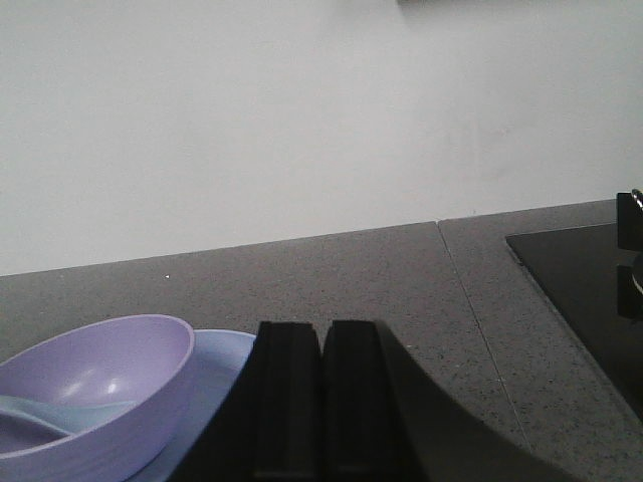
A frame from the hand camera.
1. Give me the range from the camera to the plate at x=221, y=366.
35.3 cm
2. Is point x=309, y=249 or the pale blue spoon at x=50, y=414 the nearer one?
the pale blue spoon at x=50, y=414
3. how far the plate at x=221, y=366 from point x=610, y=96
53.0 cm
